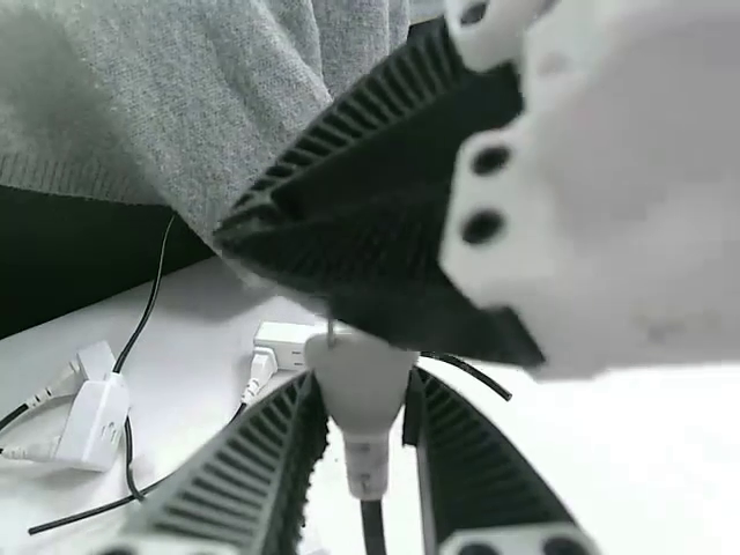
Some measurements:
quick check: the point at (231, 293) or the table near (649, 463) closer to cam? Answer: The table near (649, 463) is closest.
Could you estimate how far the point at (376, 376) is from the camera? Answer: That's 11.8 centimeters.
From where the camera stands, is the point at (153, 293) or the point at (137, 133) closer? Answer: The point at (137, 133), it seems.
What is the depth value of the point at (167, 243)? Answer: About 43.1 centimeters from the camera.
